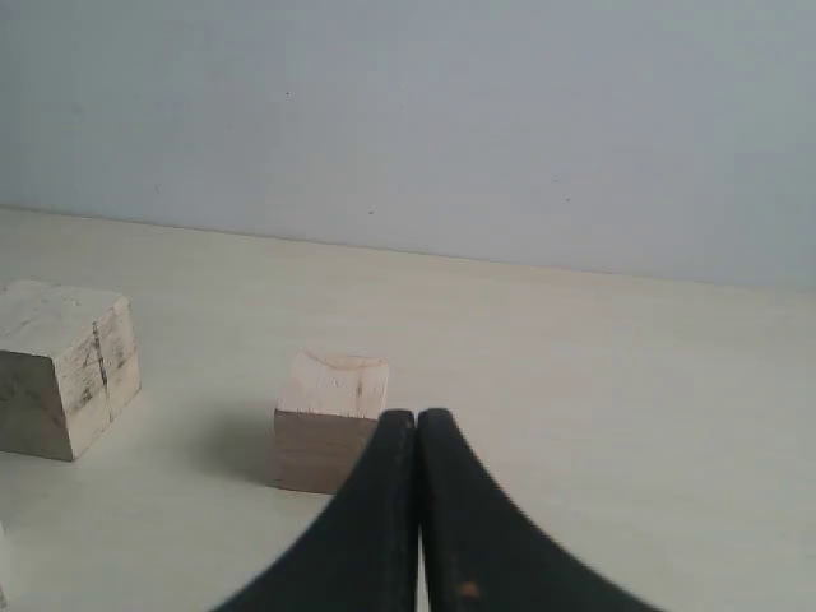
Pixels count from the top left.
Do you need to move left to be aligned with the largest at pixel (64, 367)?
yes

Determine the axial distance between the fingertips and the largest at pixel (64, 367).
approximately 23.1 cm

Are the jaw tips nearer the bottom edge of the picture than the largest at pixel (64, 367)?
yes

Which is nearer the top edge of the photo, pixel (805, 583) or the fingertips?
the fingertips

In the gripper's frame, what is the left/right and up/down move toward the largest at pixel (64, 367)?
left by 19.8 cm and down by 10.3 cm

